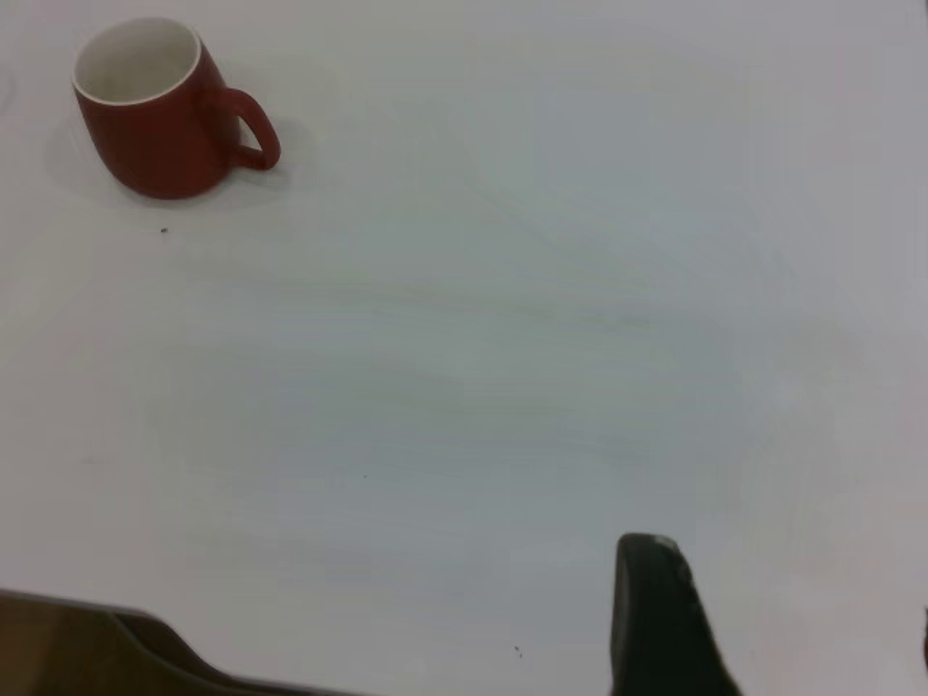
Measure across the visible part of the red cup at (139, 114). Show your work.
Actual span ≈ 9.1 cm
Opposite edges: (90, 132), (226, 85)
Apparent span = √((226 - 90)² + (132 - 85)²) = 144 px
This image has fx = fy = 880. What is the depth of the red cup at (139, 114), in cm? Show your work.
Distance from the camera = focal length × actual span / apparent span = 880 × 9.1 / 144 = 55.6 cm
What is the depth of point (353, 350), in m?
0.544
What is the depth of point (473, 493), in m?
0.495
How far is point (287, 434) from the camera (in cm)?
51.7
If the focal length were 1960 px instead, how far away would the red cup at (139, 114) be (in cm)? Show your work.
Distance from the camera = focal length × actual span / apparent span = 1960 × 9.1 / 144 = 123.9 cm
